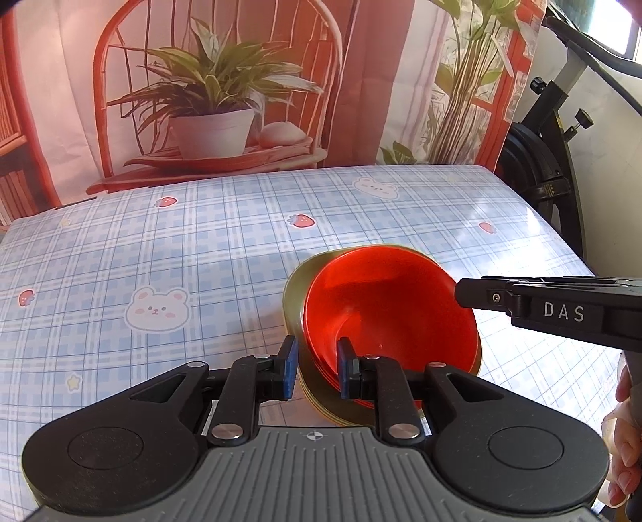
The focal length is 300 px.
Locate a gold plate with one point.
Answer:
(295, 289)

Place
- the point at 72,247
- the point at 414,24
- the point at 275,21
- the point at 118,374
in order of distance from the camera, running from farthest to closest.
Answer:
the point at 414,24, the point at 275,21, the point at 72,247, the point at 118,374

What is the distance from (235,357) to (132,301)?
123 mm

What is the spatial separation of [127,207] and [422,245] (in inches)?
15.64

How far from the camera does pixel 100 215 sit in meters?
0.335

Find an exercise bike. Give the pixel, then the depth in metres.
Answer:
(542, 161), 0.627 metres

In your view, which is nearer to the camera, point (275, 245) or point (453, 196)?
point (275, 245)

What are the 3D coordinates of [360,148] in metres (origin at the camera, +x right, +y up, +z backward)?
(0.095, 0.258, -0.591)

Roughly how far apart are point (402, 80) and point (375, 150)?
0.169m

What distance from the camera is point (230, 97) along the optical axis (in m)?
0.416

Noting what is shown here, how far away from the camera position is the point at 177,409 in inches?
2.54

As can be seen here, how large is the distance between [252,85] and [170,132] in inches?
6.25

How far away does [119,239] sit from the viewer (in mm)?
309

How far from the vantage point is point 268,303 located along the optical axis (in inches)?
10.84

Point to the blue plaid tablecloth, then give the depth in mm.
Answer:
[181,249], 309 mm

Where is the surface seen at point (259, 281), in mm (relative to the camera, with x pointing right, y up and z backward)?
(-54, -10, -292)

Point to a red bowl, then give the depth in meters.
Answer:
(385,309), 0.219 meters

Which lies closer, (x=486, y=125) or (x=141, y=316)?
(x=141, y=316)

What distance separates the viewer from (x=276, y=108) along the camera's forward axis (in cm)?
46.5

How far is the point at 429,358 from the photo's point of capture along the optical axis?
198mm

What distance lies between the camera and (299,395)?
0.220 meters
